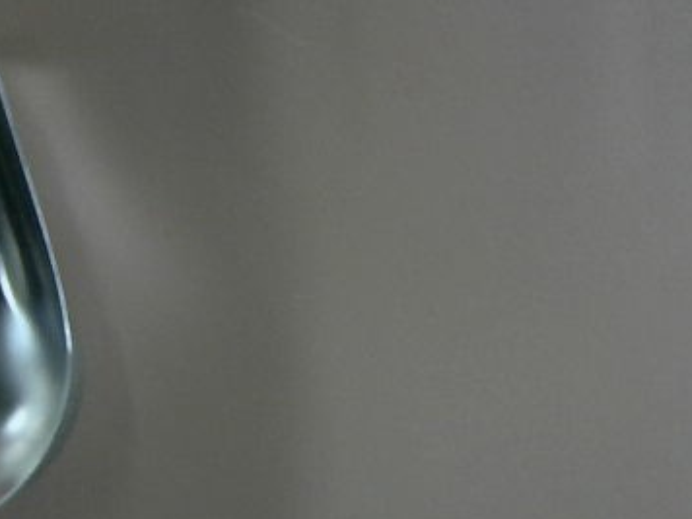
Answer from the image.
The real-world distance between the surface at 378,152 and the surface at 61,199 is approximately 106 millimetres.
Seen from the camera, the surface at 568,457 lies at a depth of 306 millimetres.
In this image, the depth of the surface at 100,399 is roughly 321 millimetres.
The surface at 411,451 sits 312 millimetres from the camera.
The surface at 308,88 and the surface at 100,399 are 127 millimetres apart.
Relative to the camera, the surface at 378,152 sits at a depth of 296 millimetres.
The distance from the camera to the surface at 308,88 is 295 millimetres.
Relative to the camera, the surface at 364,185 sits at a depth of 298 millimetres.
